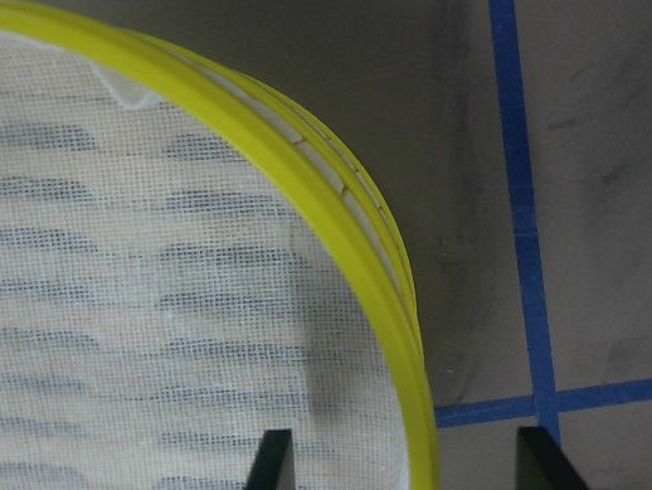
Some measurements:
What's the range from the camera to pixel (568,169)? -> 23.3 cm
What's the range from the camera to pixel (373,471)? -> 16.2 cm
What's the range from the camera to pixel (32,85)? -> 14.6 cm
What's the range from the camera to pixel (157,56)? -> 12.4 cm
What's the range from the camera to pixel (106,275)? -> 16.6 cm
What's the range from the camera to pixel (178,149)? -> 15.1 cm
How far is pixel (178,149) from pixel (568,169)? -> 15.9 cm
